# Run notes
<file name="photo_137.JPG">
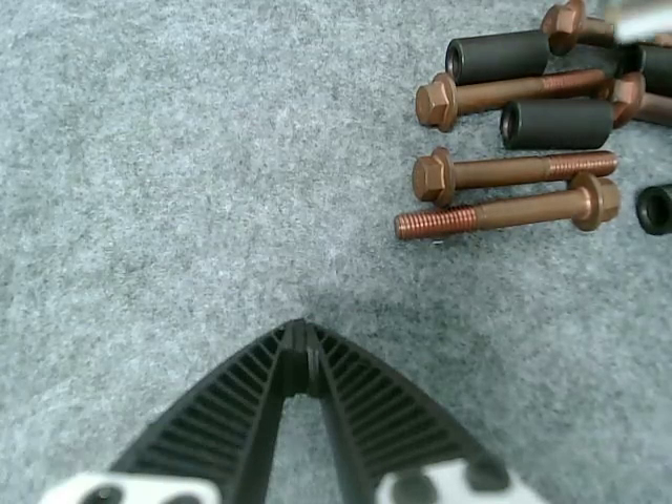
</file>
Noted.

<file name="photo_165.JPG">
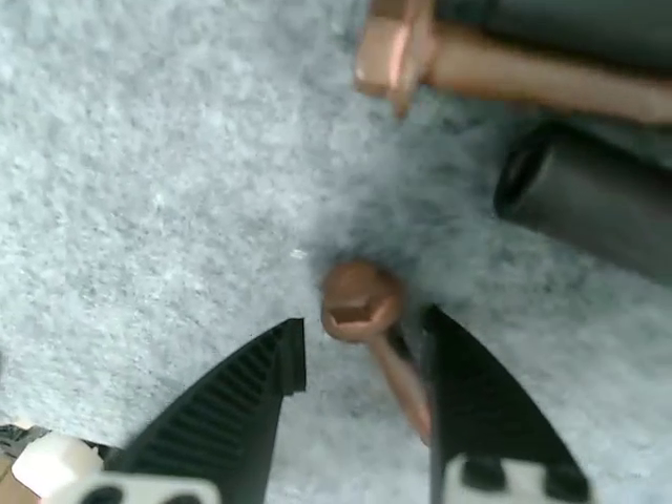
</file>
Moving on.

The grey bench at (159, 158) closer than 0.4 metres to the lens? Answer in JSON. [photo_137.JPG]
{"value": true}
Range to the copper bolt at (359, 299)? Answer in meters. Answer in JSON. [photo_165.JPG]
{"value_m": 0.101}
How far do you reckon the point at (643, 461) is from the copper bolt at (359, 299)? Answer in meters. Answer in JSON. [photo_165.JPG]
{"value_m": 0.108}
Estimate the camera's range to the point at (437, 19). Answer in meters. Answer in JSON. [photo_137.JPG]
{"value_m": 0.200}
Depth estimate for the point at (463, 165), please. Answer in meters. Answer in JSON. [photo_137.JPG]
{"value_m": 0.164}
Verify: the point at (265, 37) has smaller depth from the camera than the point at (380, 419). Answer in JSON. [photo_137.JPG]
{"value": false}
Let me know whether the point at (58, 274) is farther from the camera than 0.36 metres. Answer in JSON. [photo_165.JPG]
{"value": false}
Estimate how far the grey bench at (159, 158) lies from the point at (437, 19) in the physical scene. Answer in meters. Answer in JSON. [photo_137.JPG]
{"value_m": 0.127}
